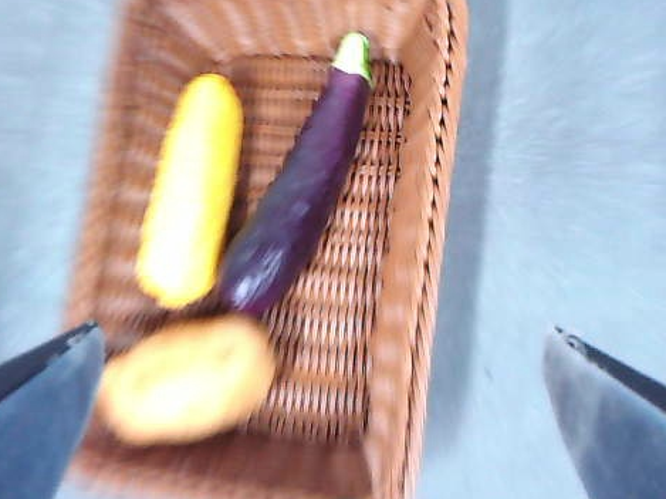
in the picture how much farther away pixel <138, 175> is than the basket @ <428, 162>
0.052 meters

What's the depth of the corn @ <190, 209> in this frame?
0.344 meters

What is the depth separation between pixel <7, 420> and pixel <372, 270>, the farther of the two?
0.290 meters

